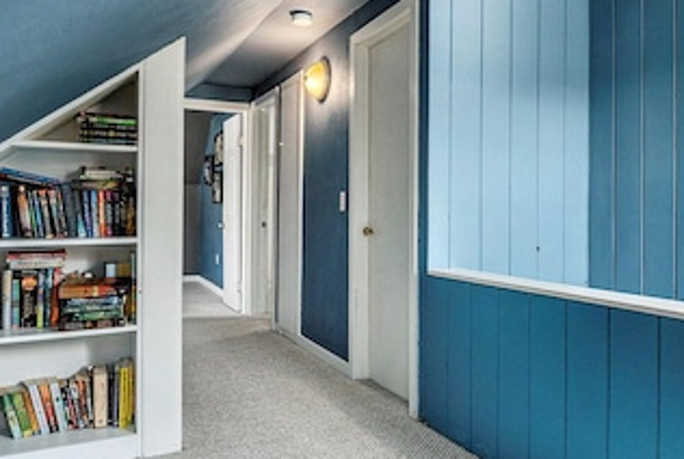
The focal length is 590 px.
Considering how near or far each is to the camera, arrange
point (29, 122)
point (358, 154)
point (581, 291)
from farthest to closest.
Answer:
point (358, 154), point (29, 122), point (581, 291)

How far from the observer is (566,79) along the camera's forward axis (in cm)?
291

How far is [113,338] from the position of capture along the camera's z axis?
2734mm

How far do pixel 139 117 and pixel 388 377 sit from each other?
1.88 meters

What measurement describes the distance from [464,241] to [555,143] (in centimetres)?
73

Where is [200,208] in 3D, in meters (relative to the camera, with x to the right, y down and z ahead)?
(-1.90, -0.31, 8.47)

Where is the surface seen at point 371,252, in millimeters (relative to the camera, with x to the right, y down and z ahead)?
(196, 129, 3473)

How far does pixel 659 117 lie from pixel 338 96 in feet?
6.37

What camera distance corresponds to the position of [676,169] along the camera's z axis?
2.48 meters

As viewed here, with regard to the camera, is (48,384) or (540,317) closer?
(540,317)

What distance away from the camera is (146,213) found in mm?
2499

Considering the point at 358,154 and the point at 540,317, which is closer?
the point at 540,317

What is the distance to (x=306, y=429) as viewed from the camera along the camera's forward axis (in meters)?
2.71

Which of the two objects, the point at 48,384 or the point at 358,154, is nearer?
the point at 48,384

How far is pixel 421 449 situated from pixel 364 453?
24 cm

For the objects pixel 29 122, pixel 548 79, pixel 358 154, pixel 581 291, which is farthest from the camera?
pixel 358 154

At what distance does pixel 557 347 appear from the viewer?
1.92m

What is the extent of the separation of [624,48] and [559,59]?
1.05ft

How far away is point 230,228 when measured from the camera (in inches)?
254

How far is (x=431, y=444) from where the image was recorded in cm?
250

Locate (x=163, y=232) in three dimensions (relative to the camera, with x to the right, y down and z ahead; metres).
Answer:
(-0.71, 0.01, 2.54)

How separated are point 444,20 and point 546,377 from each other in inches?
66.2

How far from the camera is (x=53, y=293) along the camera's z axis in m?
2.53
